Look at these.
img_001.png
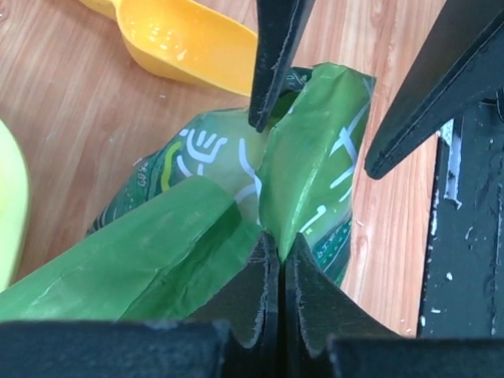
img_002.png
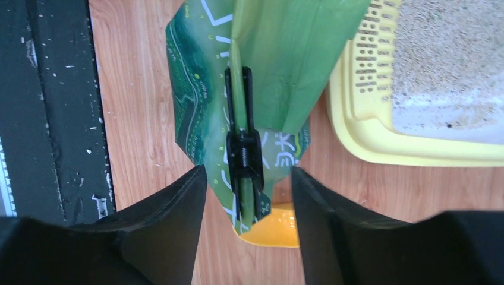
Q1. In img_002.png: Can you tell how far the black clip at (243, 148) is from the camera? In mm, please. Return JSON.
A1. {"result_mm": 149}

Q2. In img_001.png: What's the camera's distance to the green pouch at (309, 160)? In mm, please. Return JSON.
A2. {"result_mm": 125}

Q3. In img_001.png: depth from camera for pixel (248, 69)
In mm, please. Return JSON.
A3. {"result_mm": 302}

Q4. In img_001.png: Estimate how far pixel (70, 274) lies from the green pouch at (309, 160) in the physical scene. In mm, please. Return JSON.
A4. {"result_mm": 76}

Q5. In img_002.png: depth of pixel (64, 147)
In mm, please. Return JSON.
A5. {"result_mm": 320}

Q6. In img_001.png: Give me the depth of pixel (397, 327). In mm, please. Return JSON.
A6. {"result_mm": 324}

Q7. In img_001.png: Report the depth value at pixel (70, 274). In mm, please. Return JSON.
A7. {"result_mm": 127}

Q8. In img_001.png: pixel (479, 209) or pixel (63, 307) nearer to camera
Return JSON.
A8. {"result": "pixel (63, 307)"}

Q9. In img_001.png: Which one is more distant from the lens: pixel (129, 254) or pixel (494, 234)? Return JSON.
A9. {"result": "pixel (494, 234)"}

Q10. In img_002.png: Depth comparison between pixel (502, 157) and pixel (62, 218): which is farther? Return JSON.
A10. {"result": "pixel (62, 218)"}

